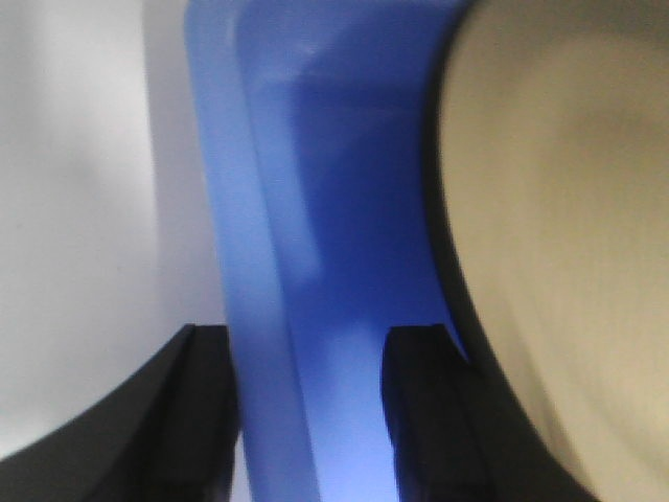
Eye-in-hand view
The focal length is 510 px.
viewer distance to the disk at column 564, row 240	15.8 cm
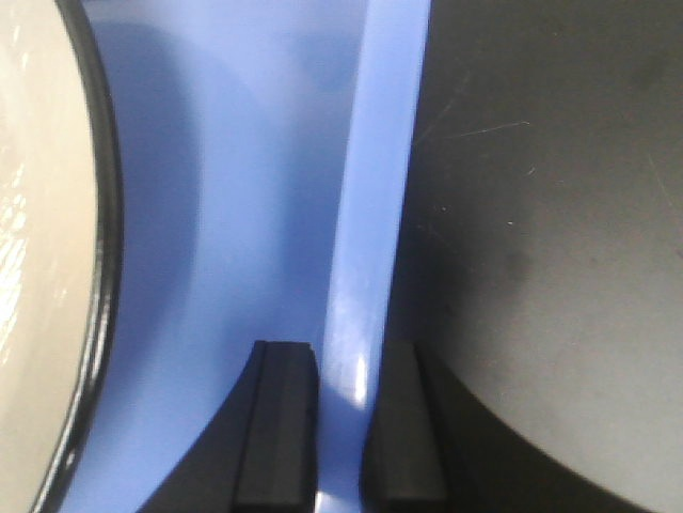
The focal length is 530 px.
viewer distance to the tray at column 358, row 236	10.2 cm
